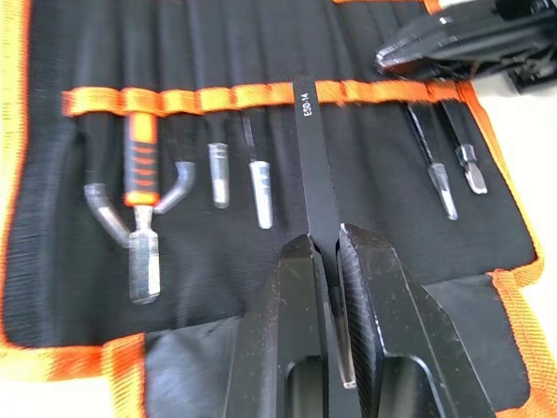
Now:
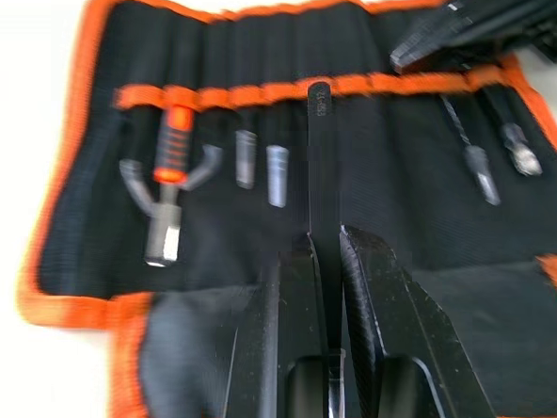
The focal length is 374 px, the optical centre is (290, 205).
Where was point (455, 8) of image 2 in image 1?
[444, 22]
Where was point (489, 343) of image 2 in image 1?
hidden
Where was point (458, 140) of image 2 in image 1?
[422, 154]
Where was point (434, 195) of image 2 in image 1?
[394, 209]
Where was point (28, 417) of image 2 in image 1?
out of view
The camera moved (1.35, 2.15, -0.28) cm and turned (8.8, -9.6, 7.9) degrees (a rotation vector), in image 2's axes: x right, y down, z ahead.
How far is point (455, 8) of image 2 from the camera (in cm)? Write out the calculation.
In image 1: (444, 22)
Lens distortion: small
Without the rotation = (444, 22) rotated by (-8.8, 9.6, -7.9) degrees = (486, 54)
Shift in y = 54 − 8 = 46 px
Pixels from centre = 54 − 205 = -151 px
Depth = (focal length × move down − pixels from centre × move ahead) ÷ shift = (374 × 2.15 − (-151) × (-0.28)) ÷ 46 = (804.1 − 42.28) ÷ 46 = 761.82 ÷ 46 = 16.6 cm
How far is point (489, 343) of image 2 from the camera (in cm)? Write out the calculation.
In image 1: hidden, so can't triangulate
Depth ≈ 11.9 cm
